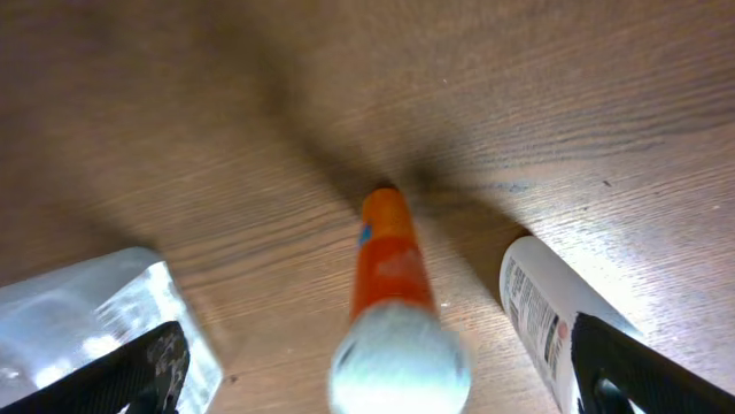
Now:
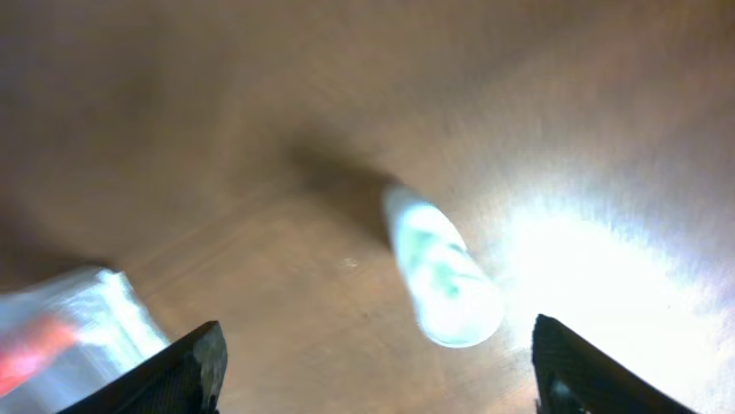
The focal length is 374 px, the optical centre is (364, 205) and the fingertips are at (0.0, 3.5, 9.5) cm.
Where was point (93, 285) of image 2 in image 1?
[139, 281]
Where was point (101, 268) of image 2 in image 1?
[144, 250]
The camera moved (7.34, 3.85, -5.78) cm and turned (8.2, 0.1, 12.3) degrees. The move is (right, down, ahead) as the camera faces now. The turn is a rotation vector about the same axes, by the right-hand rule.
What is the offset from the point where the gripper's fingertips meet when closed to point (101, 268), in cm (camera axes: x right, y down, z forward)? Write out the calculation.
Same point in image 1: (144, 250)
Lens distortion: small
Without the rotation = (144, 250) rotated by (-8.2, -0.1, -12.3) degrees = (156, 354)
Shift in y = 354 - 268 = 86 px
Pixels from centre = 354 - 205 = 149 px
Depth = (focal length * move down - pixels from centre * move ahead) / shift = (374 * 3.85 - 149 * (-5.78)) / 86 = (1439.9 - (-861.22)) / 86 = 2301.12 / 86 = 26.8 cm
Right of the camera: about -19.1 cm
Down from the camera: about 4.5 cm
From the fingertips = (right, down, depth) - fingertips = (-19.1, 4.5, 26.8) - (0.0, 3.5, 9.5) = (-19.1, 1.0, 17.3) cm
Between the fingers? no
